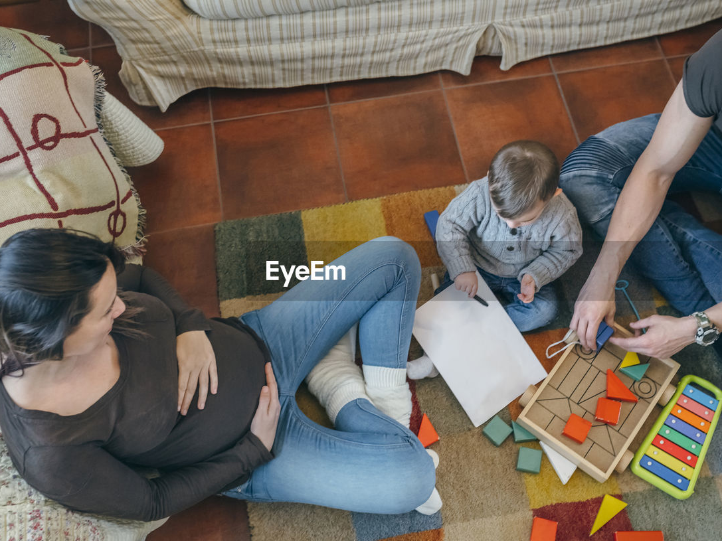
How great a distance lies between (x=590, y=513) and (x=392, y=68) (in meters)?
1.37

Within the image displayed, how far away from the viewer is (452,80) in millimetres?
1909

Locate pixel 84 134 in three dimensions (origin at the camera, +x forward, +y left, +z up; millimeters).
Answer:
(1375, 628, 310)

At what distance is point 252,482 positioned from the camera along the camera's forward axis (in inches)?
50.3

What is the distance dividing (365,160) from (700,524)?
1295 millimetres

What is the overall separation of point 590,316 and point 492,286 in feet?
0.89

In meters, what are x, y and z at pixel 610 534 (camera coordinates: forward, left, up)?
(1.41, -0.59, -0.63)

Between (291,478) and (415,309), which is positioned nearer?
(291,478)

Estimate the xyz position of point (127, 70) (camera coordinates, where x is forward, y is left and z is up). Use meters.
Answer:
(1.74, 0.67, 0.58)

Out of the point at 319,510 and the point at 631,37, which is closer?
the point at 319,510

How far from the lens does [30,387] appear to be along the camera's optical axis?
0.95m

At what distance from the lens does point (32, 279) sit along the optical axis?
84 cm

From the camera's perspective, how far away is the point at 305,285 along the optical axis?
1363 mm

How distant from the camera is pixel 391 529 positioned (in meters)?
1.41

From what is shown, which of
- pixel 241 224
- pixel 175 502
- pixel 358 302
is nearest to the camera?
pixel 175 502

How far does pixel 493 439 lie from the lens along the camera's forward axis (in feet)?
4.82

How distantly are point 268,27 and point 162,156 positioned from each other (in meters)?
0.50

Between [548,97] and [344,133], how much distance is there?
663mm

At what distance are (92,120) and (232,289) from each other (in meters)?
0.54

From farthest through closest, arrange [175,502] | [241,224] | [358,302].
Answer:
1. [241,224]
2. [358,302]
3. [175,502]

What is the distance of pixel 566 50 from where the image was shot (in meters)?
1.92

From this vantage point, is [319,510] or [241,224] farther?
[241,224]

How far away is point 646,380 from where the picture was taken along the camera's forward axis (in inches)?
58.0
